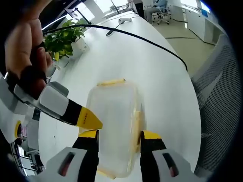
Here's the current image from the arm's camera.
Question: is the potted plant at 64,38 closer than 780 mm to the camera
Answer: Yes

Question: Compare the depth of the white table at 159,75 and the spot at 110,79. Which is farther? Reply in plain English.
Answer: I'd go with the spot at 110,79.

Question: Please compute the straight-line distance between the spot at 110,79 and the white table at 159,75. Reply in plain English.
Answer: It's about 152 mm.

Question: I want to know how far the potted plant at 64,38 is from the spot at 140,76. Reply in plain English.
Answer: About 518 mm.

Question: Depth estimate for the spot at 135,30, please. Reply in plain English.
Answer: Estimated at 361 mm.

